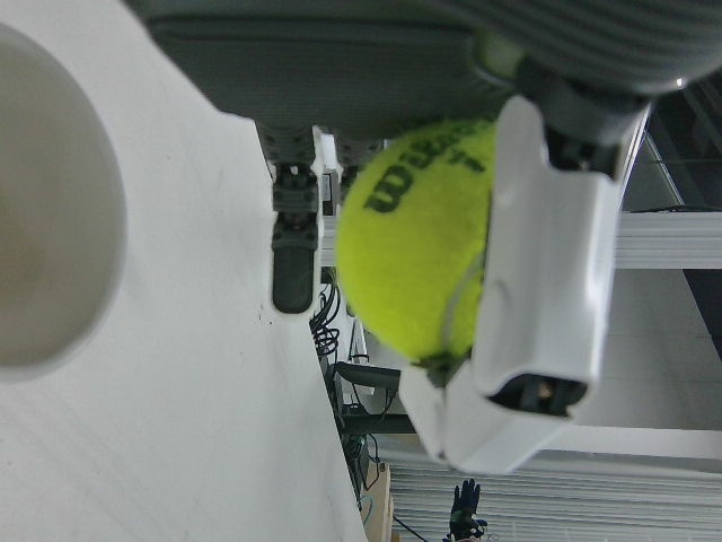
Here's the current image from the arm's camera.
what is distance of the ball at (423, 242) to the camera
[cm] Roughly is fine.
10 centimetres
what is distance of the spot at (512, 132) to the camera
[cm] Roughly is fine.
8 centimetres
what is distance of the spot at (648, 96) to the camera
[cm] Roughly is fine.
7 centimetres
